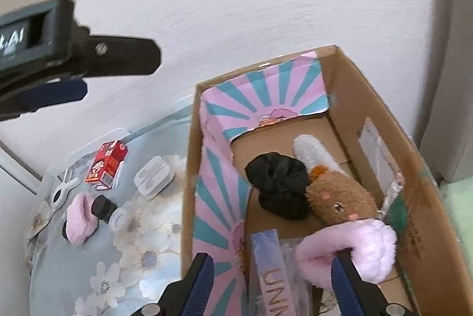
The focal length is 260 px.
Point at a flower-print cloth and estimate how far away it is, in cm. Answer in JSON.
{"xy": [123, 286], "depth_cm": 27.8}
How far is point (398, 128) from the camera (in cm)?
16.9
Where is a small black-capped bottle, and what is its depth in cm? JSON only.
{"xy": [104, 207], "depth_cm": 32.3}
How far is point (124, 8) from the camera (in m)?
0.23
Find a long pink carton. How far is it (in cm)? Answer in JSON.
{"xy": [284, 311], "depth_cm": 17.9}
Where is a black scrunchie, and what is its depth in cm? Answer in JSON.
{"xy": [280, 184], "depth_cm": 23.4}
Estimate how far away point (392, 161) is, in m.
0.18
